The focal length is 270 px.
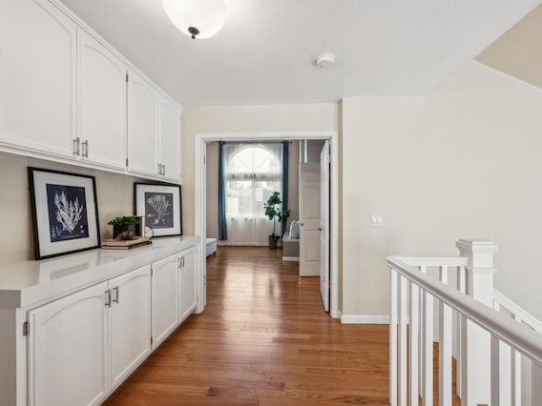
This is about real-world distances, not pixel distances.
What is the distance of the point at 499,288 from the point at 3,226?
3980mm

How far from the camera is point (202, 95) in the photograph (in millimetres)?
2777

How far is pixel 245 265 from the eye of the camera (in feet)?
16.9

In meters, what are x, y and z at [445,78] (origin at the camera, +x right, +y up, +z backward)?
(1.55, 1.11, -2.31)

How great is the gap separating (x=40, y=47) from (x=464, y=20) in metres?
2.38

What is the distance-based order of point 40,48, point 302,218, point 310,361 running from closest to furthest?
point 40,48 < point 310,361 < point 302,218

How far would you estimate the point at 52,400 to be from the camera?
125cm

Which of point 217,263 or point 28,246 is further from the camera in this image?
point 217,263

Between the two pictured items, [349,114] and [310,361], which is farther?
[349,114]

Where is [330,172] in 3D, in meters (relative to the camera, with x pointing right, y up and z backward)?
(0.67, 0.34, -2.95)

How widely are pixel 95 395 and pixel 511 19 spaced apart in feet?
10.7

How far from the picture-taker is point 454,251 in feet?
8.76

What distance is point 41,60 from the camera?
142 cm

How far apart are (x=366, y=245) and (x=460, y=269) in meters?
1.10

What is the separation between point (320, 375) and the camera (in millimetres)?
1926

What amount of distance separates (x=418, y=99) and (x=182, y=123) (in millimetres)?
2588

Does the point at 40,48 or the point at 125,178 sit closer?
the point at 40,48

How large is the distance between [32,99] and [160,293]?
5.04 ft

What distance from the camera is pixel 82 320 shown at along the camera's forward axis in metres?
1.43

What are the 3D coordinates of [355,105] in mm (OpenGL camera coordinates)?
(894, 1032, -2768)

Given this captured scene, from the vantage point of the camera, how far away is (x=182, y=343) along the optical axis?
7.79 feet

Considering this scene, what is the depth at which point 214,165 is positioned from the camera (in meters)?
7.45

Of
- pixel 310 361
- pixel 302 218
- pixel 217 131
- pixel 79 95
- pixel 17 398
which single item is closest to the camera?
pixel 17 398
